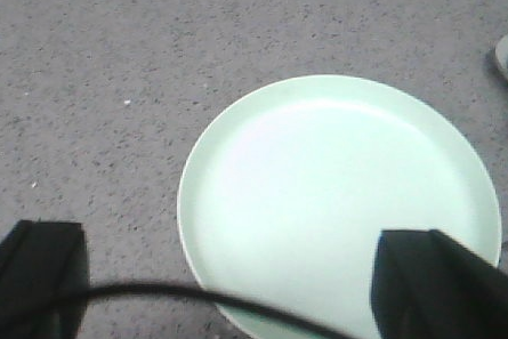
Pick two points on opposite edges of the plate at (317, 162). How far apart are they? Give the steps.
True size ≈ 18.2 cm
Edges: (192, 151), (498, 254)
Apparent size = √((498 − 192)² + (254 − 151)²) = 323 px
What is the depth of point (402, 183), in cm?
34.4
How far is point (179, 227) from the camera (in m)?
0.318
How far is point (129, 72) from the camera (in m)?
0.408
